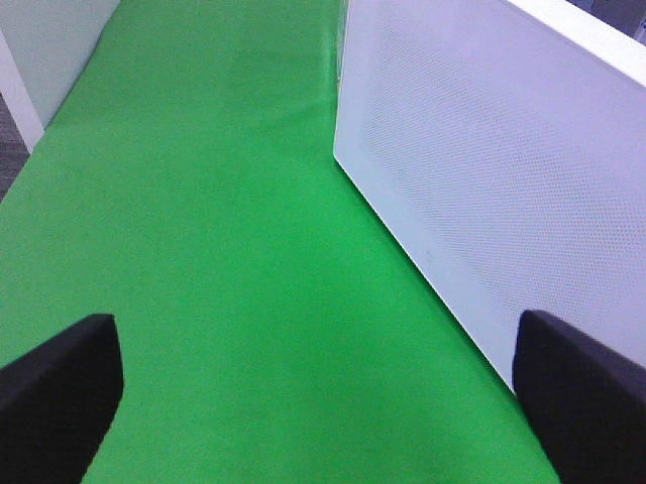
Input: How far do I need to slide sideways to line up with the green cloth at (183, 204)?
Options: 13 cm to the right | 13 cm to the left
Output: 13 cm to the left
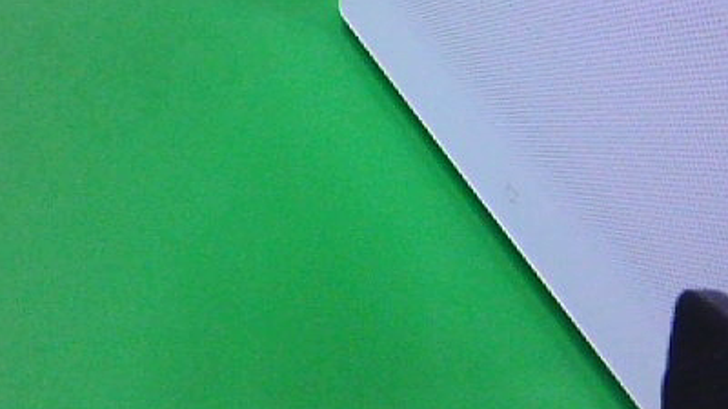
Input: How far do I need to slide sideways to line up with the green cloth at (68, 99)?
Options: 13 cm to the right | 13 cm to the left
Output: 13 cm to the left
